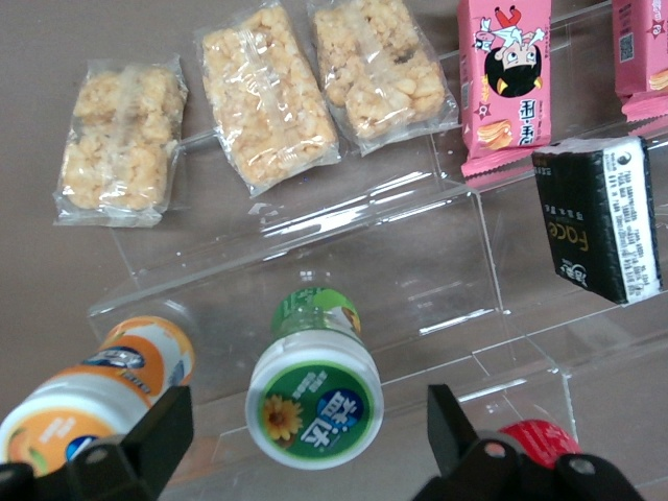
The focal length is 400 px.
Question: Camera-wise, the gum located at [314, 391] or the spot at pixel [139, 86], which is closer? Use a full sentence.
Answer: Of the two, the gum located at [314, 391] and the spot at pixel [139, 86], the one nearest the camera is the gum located at [314, 391].

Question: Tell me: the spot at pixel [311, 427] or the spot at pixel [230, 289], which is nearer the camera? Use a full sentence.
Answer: When the spot at pixel [311, 427] and the spot at pixel [230, 289] are compared by distance to the camera, the closer is the spot at pixel [311, 427].

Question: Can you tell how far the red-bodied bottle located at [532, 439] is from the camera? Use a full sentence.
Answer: The camera is separated from the red-bodied bottle located at [532, 439] by 17.3 centimeters.

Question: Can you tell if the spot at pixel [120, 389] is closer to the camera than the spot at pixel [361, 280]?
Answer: Yep.

